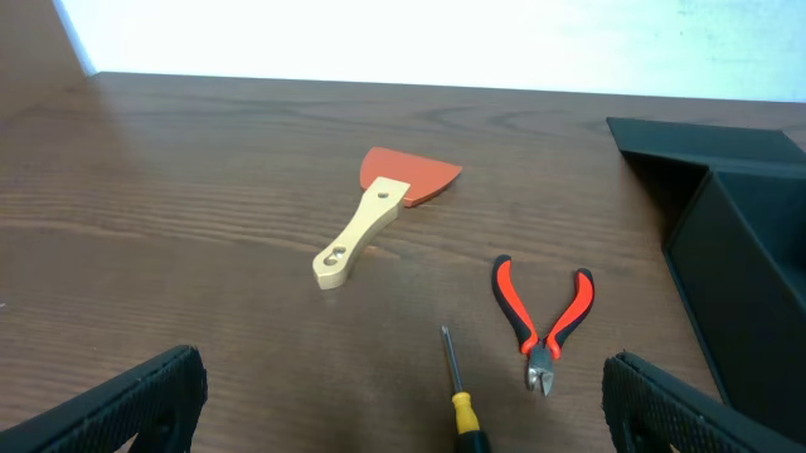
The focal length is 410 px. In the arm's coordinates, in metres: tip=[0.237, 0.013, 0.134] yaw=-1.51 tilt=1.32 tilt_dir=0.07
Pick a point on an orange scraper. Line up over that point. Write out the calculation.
Orange scraper: pixel (404, 178)
Going straight down, the gripper lands: below the image
Offset right in the image ≈ -0.001 m
Offset up in the image ≈ 0.274 m
Image right, in the arm's axes = (cos(yaw), sin(yaw)) = (cos(-1.51), sin(-1.51)) = (0.061, -0.998)
Image up, in the arm's axes = (-sin(yaw), cos(yaw)) = (0.998, 0.061)
Move = offset right * image right + offset up * image up = -0.001 * (0.061, -0.998) + 0.274 * (0.998, 0.061) = (0.273, 0.018) m
Goal = tip + move = (0.237, 0.013) + (0.273, 0.018) = (0.510, 0.031) m
Distance to move = sqrt(0.273^2 + 0.018^2) = 0.274 m
Lined up to begin with (within 0.02 m)? 0.274 >= 0.02, so no
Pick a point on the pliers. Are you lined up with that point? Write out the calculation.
Pliers: pixel (544, 351)
Going straight down, the gripper lands: below the image
Offset right in the image ≈ 0.087 m
Offset up in the image ≈ 0.092 m
Image right, in the arm's axes = (cos(yaw), sin(yaw)) = (cos(-1.51), sin(-1.51)) = (0.061, -0.998)
Image up, in the arm's axes = (-sin(yaw), cos(yaw)) = (0.998, 0.061)
Move = offset right * image right + offset up * image up = 0.087 * (0.061, -0.998) + 0.092 * (0.998, 0.061) = (0.097, -0.081) m
Goal = tip + move = (0.237, 0.013) + (0.097, -0.081) = (0.334, -0.068) m
Distance to move = sqrt(0.097^2 + (-0.081)^2) = 0.126 m
Lined up (within 0.02 m)? 0.126 >= 0.02, so no
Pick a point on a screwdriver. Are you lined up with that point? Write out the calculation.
Screwdriver: pixel (474, 434)
Going straight down, the gripper lands: below the image
Offset right in the image ≈ 0.036 m
Offset up in the image ≈ 0.040 m
Image right, in the arm's axes = (cos(yaw), sin(yaw)) = (cos(-1.51), sin(-1.51)) = (0.061, -0.998)
Image up, in the arm's axes = (-sin(yaw), cos(yaw)) = (0.998, 0.061)
Move = offset right * image right + offset up * image up = 0.036 * (0.061, -0.998) + 0.040 * (0.998, 0.061) = (0.042, -0.033) m
Goal = tip + move = (0.237, 0.013) + (0.042, -0.033) = (0.279, -0.020) m
Distance to move = sqrt(0.042^2 + (-0.033)^2) = 0.053 m
Lined up (within 0.02 m)? 0.053 >= 0.02, so no
